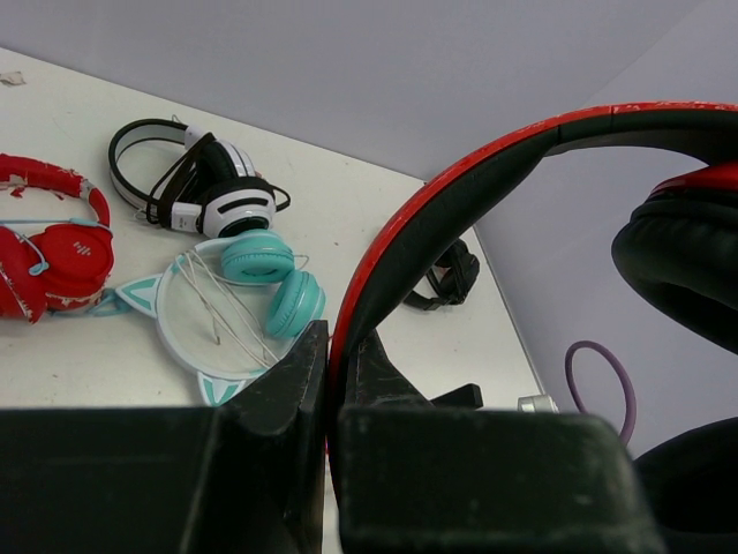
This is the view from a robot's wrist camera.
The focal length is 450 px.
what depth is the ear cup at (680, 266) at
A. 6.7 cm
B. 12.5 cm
B. 12.5 cm
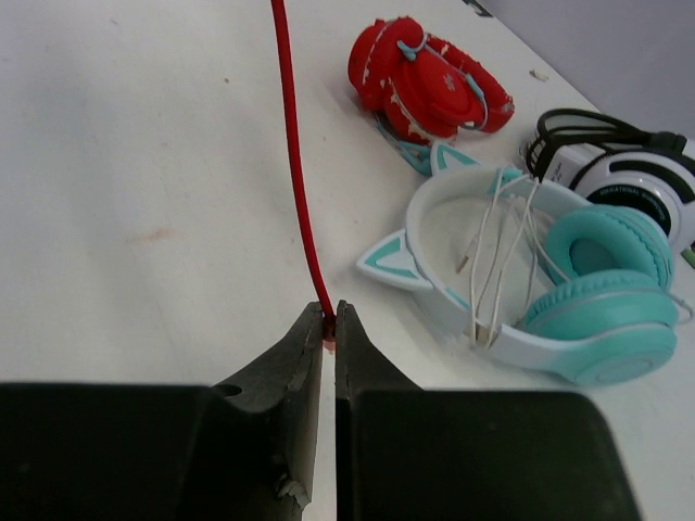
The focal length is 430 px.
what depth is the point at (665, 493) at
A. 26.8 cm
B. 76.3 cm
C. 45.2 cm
A. 26.8 cm
